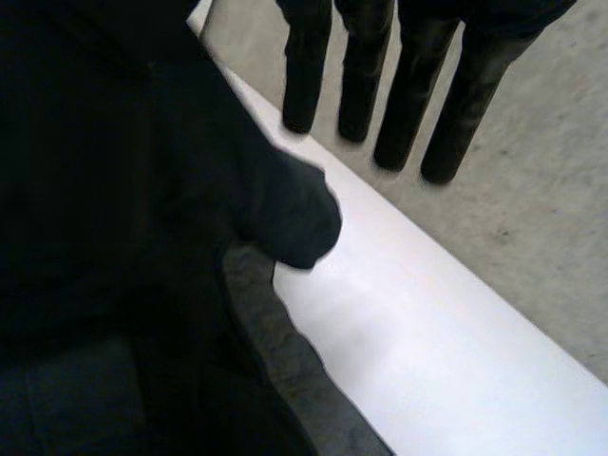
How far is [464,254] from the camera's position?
1.917ft

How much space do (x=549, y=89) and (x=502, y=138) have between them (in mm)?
81

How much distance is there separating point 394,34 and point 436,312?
448 mm

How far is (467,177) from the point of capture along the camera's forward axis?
22.41 inches

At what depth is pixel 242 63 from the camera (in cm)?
81.8

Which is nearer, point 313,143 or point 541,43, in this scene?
point 541,43

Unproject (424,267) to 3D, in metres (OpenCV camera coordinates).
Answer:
(0.170, 0.059, 0.516)

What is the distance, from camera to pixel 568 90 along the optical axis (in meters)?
0.484

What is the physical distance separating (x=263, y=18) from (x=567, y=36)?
54.4 centimetres

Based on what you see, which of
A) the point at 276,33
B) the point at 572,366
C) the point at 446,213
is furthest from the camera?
the point at 276,33

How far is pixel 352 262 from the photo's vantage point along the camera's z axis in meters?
0.444

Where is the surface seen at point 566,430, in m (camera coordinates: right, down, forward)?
(0.259, 0.200, 0.361)

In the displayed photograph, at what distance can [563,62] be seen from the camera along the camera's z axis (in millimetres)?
483

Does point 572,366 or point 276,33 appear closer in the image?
point 572,366

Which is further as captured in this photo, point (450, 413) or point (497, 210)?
point (497, 210)

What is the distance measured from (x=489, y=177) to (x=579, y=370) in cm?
28.2

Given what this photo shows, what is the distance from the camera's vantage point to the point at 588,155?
0.479 meters

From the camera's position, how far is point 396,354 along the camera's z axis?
0.348 m

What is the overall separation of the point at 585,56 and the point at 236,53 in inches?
25.18

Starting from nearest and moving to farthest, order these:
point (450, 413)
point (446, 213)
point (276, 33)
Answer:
1. point (450, 413)
2. point (446, 213)
3. point (276, 33)

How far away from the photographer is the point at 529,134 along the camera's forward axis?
515 mm

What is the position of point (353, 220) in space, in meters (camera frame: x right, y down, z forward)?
(0.075, -0.006, 0.530)

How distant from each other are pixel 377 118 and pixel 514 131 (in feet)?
0.711
